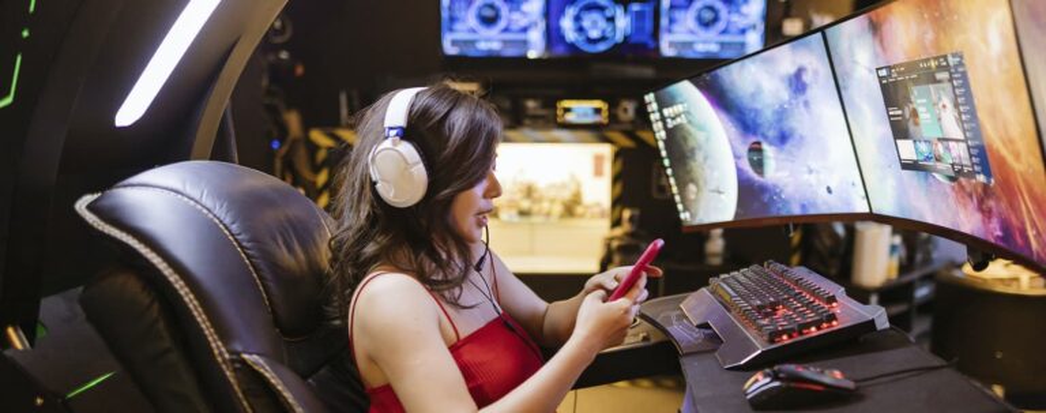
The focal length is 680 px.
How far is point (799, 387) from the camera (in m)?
0.98
